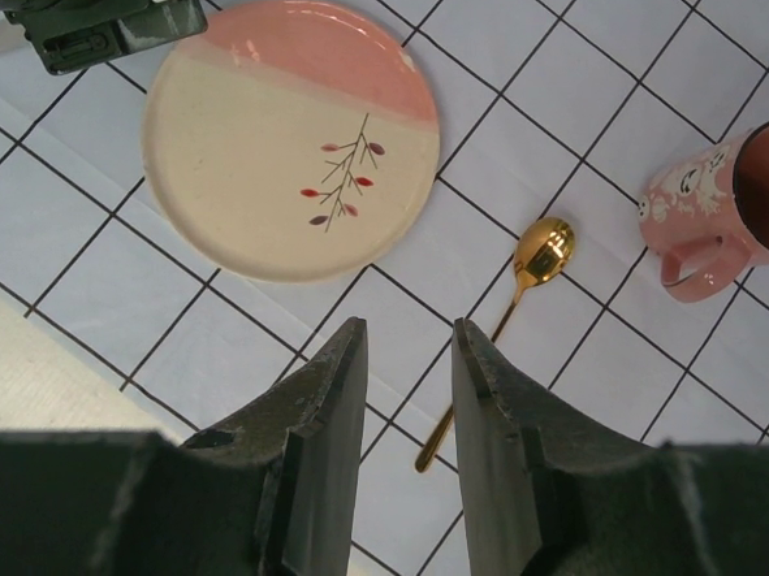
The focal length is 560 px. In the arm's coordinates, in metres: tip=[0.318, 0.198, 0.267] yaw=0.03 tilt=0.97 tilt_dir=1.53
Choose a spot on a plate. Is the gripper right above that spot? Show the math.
Plate: at (290, 117)
Where the gripper would land: (373, 312)
Offset right in the picture ≈ -0.061 m
Offset up in the picture ≈ 0.140 m
Picture right, in the arm's axes = (cos(yaw), sin(yaw)) = (cos(0.03), sin(0.03)) = (1.000, 0.030)
Picture up, in the arm's axes = (-sin(yaw), cos(yaw)) = (-0.030, 1.000)
Move = offset right × picture right + offset up × picture up = -0.061 × (1.000, 0.030) + 0.140 × (-0.030, 1.000) = (-0.065, 0.138) m
New position = tip + move = (0.318, 0.198) + (-0.065, 0.138) = (0.253, 0.336) m
Distance to move = √((-0.065)² + 0.138²) = 0.153 m
Lined up (within 0.02 m)? 0.153 ≥ 0.02, so no
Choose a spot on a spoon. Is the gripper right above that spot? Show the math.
Spoon: at (547, 243)
Where the gripper would land: (373, 312)
Offset right in the picture ≈ 0.124 m
Offset up in the picture ≈ 0.049 m
Picture right, in the arm's axes = (cos(yaw), sin(yaw)) = (cos(0.03), sin(0.03)) = (1.000, 0.030)
Picture up, in the arm's axes = (-sin(yaw), cos(yaw)) = (-0.030, 1.000)
Move = offset right × picture right + offset up × picture up = 0.124 × (1.000, 0.030) + 0.049 × (-0.030, 1.000) = (0.123, 0.053) m
New position = tip + move = (0.318, 0.198) + (0.123, 0.053) = (0.441, 0.251) m
Distance to move = √(0.123² + 0.053²) = 0.134 m
Lined up (within 0.02 m)? 0.134 ≥ 0.02, so no
